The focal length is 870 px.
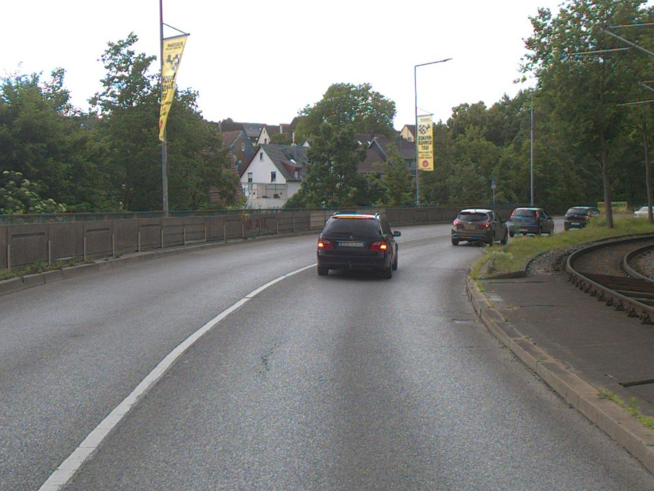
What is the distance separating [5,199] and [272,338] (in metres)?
21.6

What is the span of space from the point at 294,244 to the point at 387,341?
2318 centimetres

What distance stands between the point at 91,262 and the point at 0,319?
26.9 feet

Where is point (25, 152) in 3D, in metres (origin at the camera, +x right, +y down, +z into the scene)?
(-10.88, -3.21, 30.66)

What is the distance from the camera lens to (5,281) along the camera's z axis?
48.4ft

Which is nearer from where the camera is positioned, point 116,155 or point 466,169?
point 116,155

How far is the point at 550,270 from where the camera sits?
2097cm

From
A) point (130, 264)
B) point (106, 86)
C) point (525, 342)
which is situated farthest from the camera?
point (106, 86)

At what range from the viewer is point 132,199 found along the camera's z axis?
37.9 m

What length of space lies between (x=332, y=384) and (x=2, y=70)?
29495 mm

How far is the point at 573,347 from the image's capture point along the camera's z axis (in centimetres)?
942

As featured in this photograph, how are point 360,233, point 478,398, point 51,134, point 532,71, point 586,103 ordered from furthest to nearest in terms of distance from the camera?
point 532,71 > point 586,103 > point 51,134 > point 360,233 > point 478,398

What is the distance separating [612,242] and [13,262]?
27565 mm

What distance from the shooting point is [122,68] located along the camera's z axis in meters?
39.3

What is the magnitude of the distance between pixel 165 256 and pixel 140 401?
722 inches

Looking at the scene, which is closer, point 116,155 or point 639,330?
point 639,330

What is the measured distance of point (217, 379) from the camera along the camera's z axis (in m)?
7.91

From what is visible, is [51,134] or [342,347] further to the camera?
[51,134]

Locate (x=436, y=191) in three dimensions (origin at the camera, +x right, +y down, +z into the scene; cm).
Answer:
(967, -454, 7732)

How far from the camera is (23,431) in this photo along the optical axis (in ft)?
19.9

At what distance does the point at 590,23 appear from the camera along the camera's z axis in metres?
42.2

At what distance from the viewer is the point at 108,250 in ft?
71.2

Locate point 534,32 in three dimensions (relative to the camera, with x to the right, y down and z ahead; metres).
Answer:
(11.16, -10.92, 46.81)
